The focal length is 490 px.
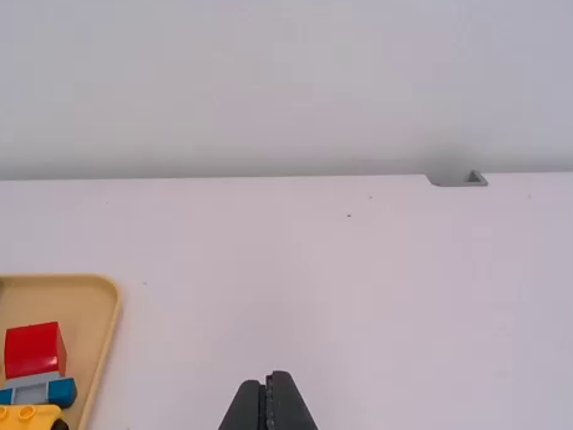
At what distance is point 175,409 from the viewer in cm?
30.1

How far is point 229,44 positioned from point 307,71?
89mm

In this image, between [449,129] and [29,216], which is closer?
[29,216]

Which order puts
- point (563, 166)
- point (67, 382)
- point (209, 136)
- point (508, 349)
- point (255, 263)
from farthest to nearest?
point (563, 166) → point (209, 136) → point (255, 263) → point (508, 349) → point (67, 382)

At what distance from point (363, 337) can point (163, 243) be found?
0.203 meters

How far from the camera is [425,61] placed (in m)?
0.547

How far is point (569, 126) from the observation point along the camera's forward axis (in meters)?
0.602

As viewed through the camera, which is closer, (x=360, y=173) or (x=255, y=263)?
(x=255, y=263)

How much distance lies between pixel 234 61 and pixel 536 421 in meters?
0.426

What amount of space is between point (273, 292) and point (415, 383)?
0.428 ft

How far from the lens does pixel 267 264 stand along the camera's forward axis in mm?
429

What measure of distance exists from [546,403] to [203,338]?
23.4 cm

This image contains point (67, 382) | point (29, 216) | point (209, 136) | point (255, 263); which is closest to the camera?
point (67, 382)

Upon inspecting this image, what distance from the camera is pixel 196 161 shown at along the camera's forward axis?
1.911 feet

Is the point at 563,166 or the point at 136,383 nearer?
the point at 136,383

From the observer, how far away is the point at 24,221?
47.3cm

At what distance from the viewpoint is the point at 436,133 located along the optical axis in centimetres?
59.3

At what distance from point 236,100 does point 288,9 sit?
0.363 ft

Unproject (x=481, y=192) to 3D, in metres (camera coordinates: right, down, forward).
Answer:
(0.218, -0.025, 0.554)

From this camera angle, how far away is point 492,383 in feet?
1.081

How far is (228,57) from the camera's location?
52.5 cm

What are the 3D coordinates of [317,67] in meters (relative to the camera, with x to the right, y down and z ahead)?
(0.033, -0.161, 0.540)

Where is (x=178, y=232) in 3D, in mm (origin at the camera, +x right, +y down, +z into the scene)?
(-105, 17, 467)
